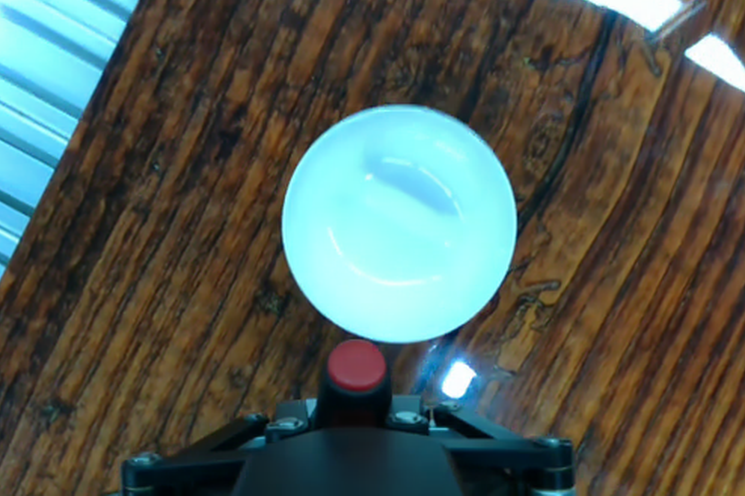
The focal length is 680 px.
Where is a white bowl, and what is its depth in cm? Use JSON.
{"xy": [400, 202], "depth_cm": 51.0}
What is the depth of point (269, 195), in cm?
51.6
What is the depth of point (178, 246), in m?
0.51
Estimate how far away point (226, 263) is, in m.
0.51
